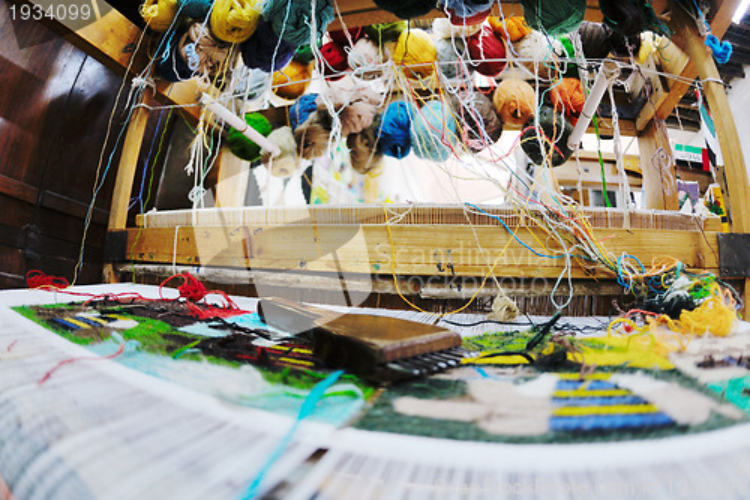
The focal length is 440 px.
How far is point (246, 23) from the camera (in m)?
0.55
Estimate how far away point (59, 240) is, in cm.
72.0
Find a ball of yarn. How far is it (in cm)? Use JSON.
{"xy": [434, 132], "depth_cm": 74.4}
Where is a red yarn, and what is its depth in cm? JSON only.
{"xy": [486, 51], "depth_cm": 72.0}
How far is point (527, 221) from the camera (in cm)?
49.0
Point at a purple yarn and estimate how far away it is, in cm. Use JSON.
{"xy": [266, 50], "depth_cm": 57.4}
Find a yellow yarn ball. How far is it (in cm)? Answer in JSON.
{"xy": [416, 53], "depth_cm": 73.5}
